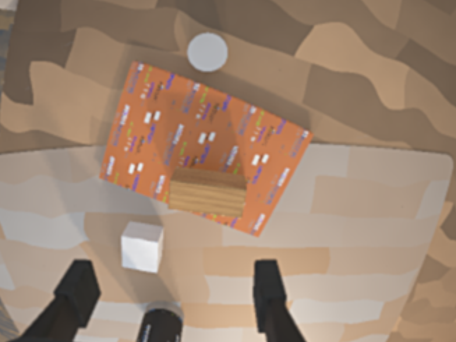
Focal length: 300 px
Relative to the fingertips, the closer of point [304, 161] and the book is the book.
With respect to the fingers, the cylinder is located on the right.
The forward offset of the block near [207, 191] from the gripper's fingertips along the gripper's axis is 6 in.
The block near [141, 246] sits 8 in from the gripper's fingertips.
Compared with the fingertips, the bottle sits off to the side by 2 in to the left.
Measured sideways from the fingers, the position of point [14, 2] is 9 in to the left.
